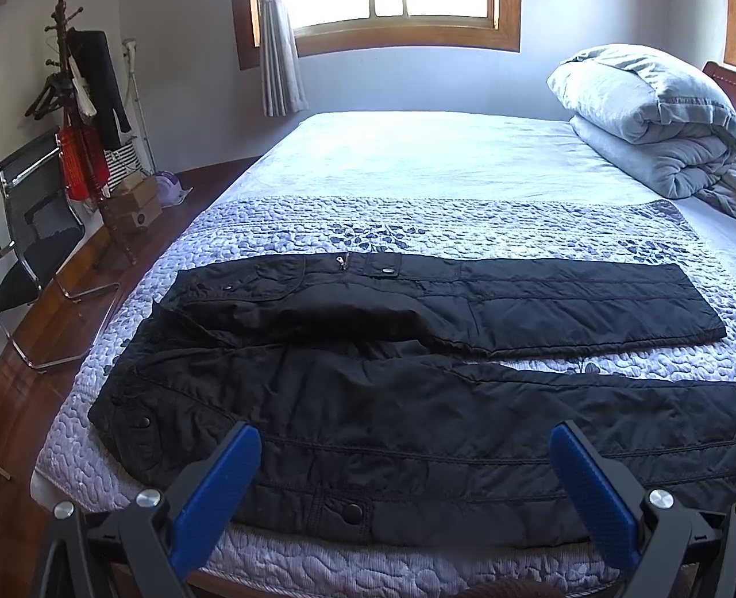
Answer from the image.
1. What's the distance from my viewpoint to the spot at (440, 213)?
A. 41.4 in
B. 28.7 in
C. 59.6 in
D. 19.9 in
B. 28.7 in
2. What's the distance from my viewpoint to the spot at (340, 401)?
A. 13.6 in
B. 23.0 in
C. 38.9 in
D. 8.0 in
A. 13.6 in
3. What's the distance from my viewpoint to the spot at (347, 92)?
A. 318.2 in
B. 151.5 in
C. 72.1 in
C. 72.1 in
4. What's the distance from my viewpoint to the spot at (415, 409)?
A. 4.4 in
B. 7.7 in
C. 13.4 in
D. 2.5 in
C. 13.4 in
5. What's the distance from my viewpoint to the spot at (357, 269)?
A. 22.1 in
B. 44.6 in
A. 22.1 in
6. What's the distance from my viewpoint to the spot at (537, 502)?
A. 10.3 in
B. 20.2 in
A. 10.3 in
